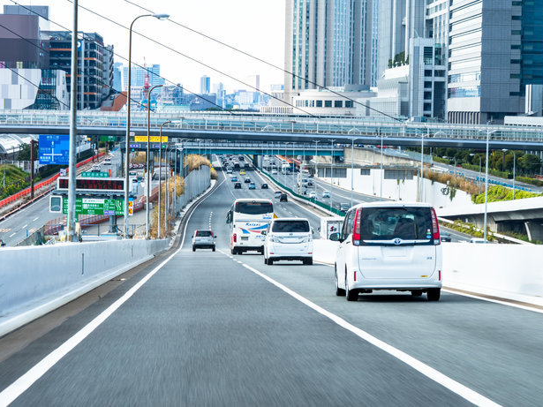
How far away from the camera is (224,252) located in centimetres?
5831

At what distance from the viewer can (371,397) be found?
7100 mm

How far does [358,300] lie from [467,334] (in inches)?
209

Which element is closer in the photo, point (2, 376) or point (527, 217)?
point (2, 376)

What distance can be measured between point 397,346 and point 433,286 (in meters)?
6.08

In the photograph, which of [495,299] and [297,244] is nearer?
[495,299]

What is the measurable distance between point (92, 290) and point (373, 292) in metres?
6.26

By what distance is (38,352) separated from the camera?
9.60 m

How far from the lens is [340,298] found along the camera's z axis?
55.3 feet

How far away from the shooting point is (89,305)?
50.7 feet

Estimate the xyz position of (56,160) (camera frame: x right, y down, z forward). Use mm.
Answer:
(-18750, -3780, 76225)

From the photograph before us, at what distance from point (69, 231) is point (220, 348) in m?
14.6

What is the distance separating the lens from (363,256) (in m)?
15.8

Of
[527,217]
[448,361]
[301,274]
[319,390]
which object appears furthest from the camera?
[527,217]

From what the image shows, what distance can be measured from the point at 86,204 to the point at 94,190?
1592mm

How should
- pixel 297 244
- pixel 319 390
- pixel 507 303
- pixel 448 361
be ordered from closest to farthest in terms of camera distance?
pixel 319 390
pixel 448 361
pixel 507 303
pixel 297 244

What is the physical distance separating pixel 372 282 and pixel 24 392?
9226 millimetres

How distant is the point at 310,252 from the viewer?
3508 centimetres

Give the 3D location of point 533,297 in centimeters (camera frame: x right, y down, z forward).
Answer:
(488, 176, 1632)

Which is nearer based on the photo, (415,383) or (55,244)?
(415,383)

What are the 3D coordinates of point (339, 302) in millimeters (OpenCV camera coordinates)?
(1242, 1807, 15992)

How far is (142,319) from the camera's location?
12.9 meters

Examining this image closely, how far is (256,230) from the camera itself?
4940 centimetres
